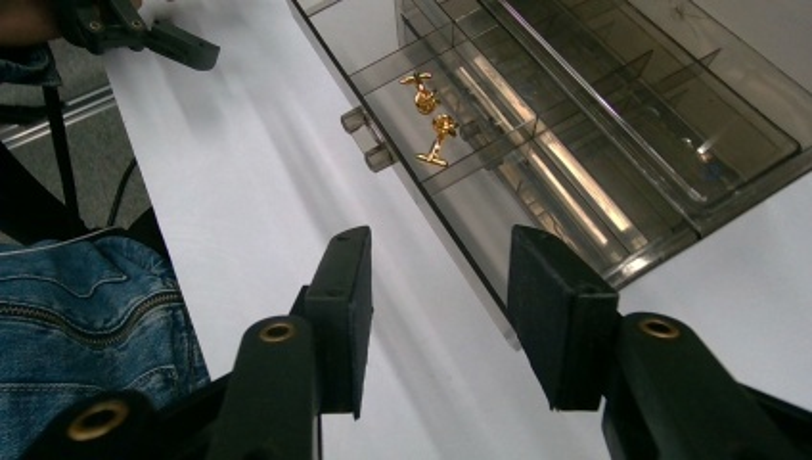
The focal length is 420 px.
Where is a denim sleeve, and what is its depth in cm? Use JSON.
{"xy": [25, 62], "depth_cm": 32.9}
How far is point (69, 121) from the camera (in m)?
1.179
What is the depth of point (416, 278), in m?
0.255
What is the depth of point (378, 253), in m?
0.263
